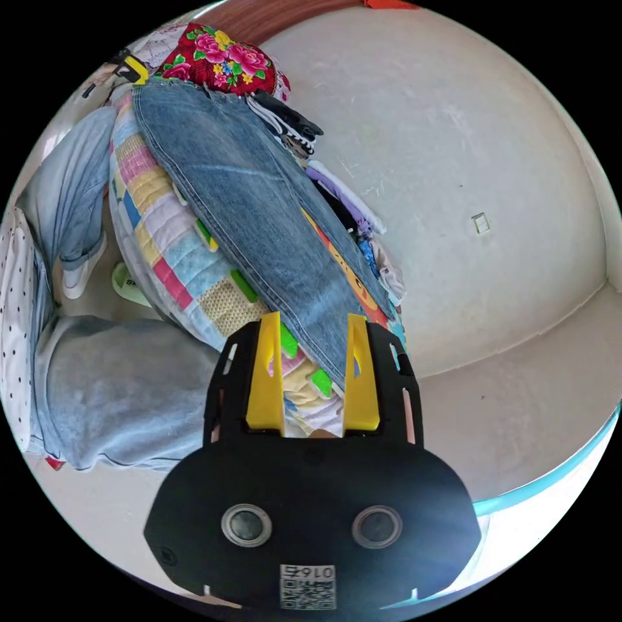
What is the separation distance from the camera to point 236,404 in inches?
2.51

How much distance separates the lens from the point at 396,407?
0.207ft

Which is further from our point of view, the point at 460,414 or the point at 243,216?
the point at 460,414

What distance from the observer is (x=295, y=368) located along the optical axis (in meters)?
0.291

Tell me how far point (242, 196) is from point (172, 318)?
0.276 m

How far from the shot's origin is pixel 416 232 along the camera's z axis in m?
1.041

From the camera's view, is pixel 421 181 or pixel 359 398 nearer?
pixel 359 398

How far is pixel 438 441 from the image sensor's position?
1090mm

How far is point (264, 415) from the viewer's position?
0.202 ft

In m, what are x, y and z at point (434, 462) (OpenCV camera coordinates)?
(0.039, 0.047, 0.039)

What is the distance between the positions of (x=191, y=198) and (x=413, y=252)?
1.298 metres

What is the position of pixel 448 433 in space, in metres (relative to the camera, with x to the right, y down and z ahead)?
(1.113, 0.972, 1.079)

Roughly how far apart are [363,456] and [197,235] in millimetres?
310

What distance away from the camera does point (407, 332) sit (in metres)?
1.463

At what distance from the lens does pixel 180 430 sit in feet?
0.547

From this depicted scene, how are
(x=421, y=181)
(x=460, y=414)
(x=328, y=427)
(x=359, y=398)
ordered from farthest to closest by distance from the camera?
(x=460, y=414)
(x=421, y=181)
(x=328, y=427)
(x=359, y=398)

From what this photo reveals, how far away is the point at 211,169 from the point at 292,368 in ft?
1.255

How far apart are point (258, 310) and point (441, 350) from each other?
1732 millimetres

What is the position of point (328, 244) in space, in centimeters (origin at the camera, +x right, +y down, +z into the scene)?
(4.1, -21.5, 51.9)

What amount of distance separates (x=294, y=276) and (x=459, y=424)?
5.710 feet

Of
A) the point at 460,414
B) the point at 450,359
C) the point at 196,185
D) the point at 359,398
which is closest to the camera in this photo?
the point at 359,398

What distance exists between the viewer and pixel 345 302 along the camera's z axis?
40.9 centimetres
